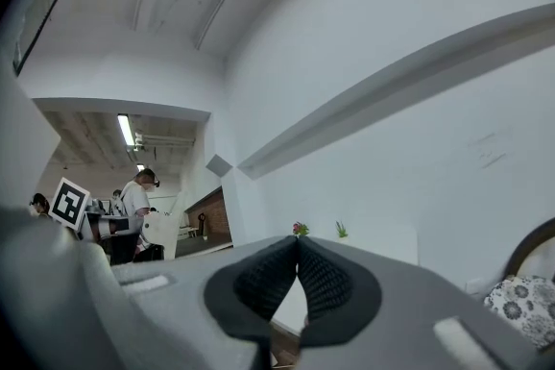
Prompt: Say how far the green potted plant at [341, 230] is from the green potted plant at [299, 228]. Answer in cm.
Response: 28.6

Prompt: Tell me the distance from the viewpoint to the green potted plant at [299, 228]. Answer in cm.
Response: 89.3

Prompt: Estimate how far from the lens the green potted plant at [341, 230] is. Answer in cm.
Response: 73.1

